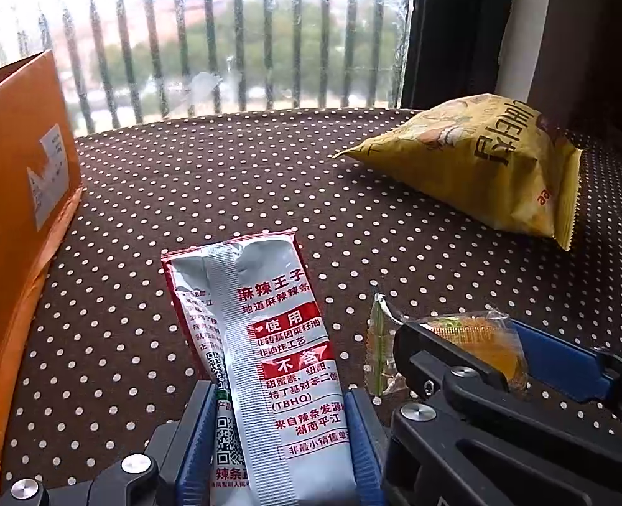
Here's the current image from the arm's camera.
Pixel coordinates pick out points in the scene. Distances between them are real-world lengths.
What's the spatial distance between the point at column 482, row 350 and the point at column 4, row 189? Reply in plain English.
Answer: Straight line: 21.9 centimetres.
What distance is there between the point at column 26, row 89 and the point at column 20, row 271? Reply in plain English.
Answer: ~10.2 centimetres
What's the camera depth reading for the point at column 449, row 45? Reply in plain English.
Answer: Estimated at 49.0 centimetres.
